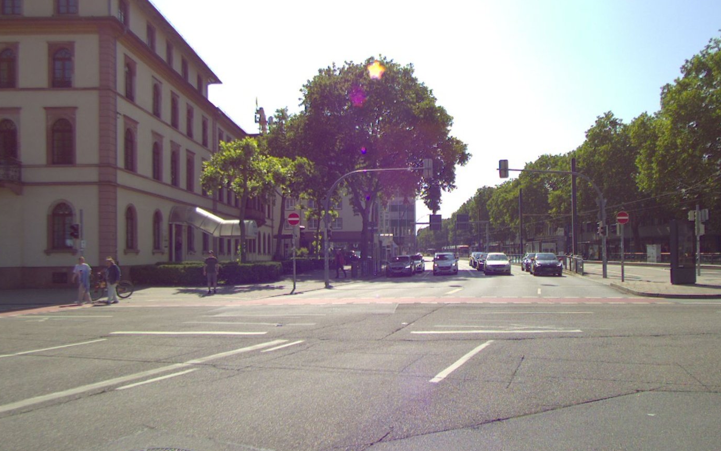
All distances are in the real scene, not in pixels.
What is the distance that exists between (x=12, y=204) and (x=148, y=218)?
6.66 metres

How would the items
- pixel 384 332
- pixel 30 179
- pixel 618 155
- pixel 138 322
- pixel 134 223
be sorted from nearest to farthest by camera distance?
pixel 384 332 → pixel 138 322 → pixel 30 179 → pixel 134 223 → pixel 618 155

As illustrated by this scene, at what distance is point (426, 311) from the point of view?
41.7 ft

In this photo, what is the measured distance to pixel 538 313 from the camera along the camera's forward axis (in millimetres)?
11908

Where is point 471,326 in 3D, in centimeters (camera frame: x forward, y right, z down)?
(998, 216, 190)

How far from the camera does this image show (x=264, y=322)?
11.7 meters

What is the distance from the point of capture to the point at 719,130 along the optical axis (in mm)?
44994

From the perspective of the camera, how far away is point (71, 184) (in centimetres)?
2623

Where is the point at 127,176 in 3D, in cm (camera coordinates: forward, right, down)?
(2828, -1260, -253)

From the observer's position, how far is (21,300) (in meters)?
20.7

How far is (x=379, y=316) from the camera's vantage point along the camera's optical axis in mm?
12088

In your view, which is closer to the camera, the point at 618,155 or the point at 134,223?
the point at 134,223

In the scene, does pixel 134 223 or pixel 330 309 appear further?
pixel 134 223

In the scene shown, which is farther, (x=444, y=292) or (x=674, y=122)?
(x=674, y=122)

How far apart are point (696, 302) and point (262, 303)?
13.0 metres

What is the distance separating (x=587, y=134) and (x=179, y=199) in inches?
2306

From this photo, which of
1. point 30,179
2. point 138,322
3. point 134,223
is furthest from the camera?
point 134,223

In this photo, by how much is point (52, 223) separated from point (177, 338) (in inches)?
833

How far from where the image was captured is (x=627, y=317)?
10.7 meters

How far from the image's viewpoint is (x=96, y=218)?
85.9 ft

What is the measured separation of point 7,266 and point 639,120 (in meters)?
56.8

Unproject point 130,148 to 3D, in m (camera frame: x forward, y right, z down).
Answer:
(29.20, -12.78, -4.14)

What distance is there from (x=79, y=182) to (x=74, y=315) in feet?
46.5
